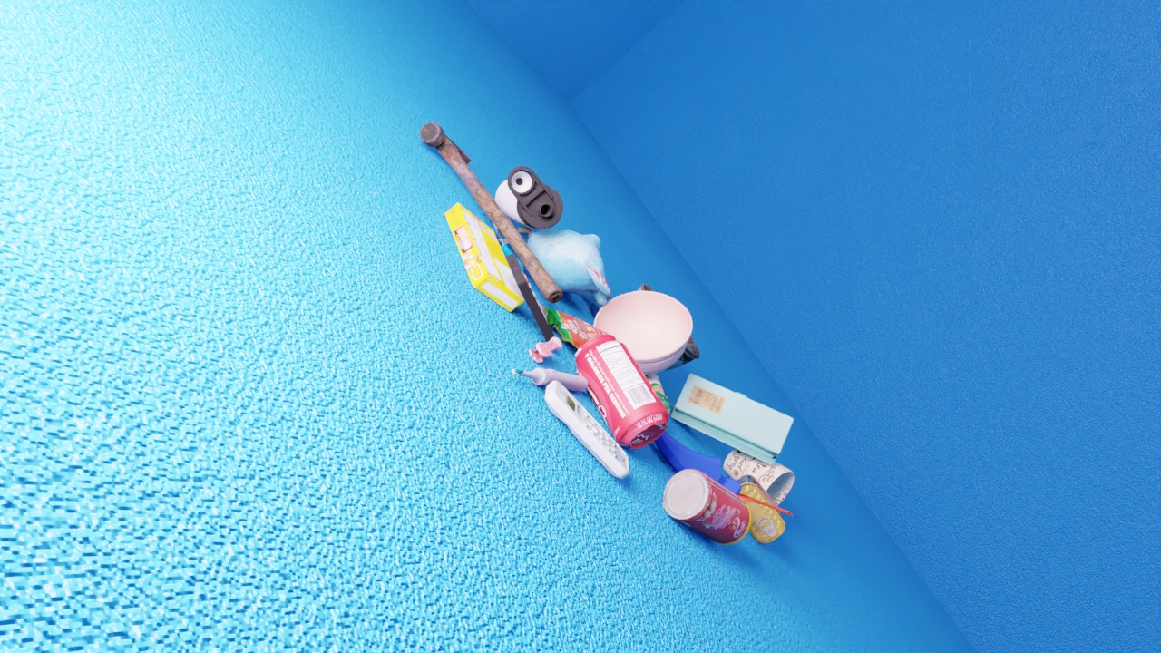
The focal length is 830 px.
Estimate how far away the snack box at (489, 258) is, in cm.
106.5
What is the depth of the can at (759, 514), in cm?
132.1
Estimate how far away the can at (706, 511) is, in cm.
106.2
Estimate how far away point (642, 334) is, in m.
1.256
